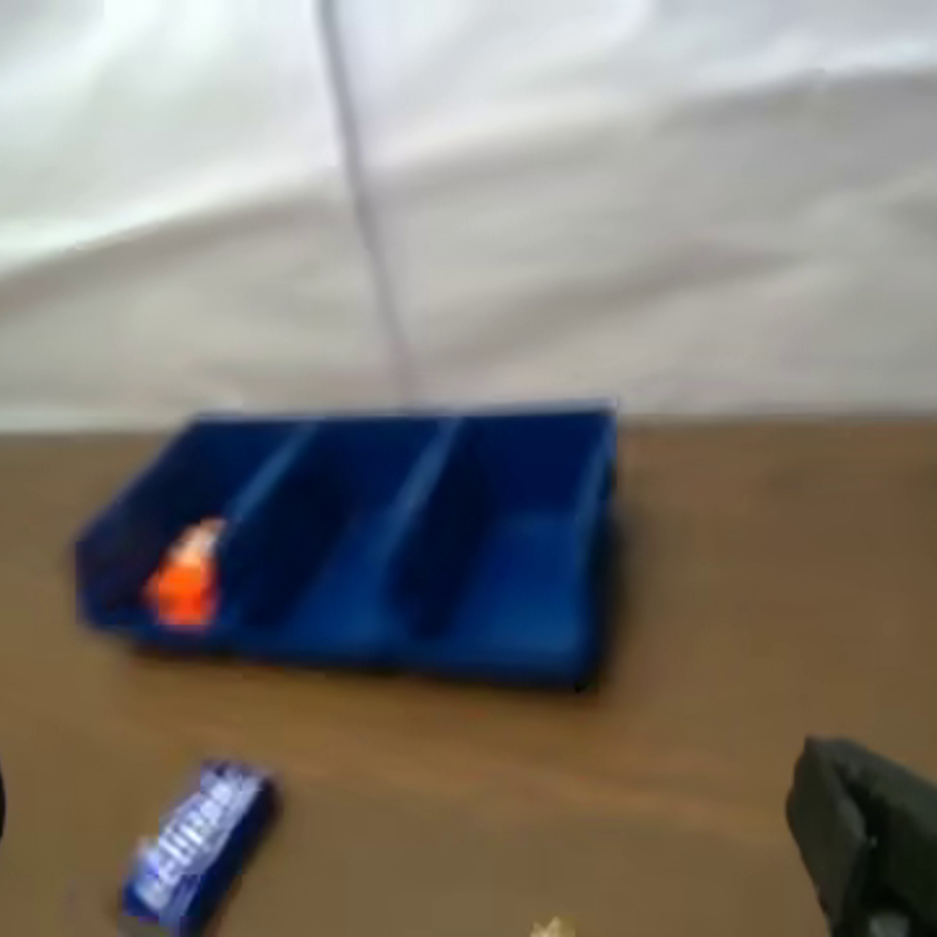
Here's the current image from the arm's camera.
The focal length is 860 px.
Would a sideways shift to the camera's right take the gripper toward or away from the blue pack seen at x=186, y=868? away from
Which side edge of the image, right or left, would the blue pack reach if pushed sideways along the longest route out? right
